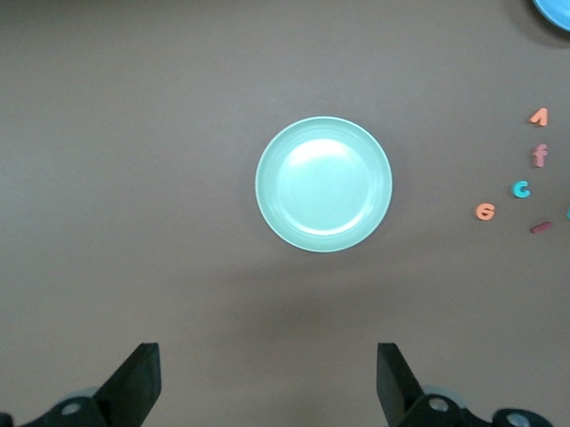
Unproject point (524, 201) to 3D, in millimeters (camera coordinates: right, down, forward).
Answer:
(360, -18, 540)

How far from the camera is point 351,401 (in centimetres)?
58.6

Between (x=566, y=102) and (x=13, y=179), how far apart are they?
0.844m

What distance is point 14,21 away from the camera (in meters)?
0.554

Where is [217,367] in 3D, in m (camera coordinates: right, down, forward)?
(-0.109, 0.248, 0.593)

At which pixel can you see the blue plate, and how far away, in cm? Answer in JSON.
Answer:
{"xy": [567, 2], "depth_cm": 50.7}

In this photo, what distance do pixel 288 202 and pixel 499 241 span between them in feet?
1.067

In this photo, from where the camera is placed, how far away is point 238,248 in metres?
0.571

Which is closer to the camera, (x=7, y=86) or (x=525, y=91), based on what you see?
(x=525, y=91)

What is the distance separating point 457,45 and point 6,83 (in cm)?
67.7

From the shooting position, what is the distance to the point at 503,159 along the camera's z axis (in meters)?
0.536

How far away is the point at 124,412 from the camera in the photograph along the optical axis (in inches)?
4.77

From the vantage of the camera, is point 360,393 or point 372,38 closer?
point 372,38

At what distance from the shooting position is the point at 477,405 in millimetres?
575

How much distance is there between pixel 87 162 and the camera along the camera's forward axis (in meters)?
0.570

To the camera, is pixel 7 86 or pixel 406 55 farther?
pixel 7 86

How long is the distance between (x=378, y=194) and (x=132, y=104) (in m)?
0.392

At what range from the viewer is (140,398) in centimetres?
13.3
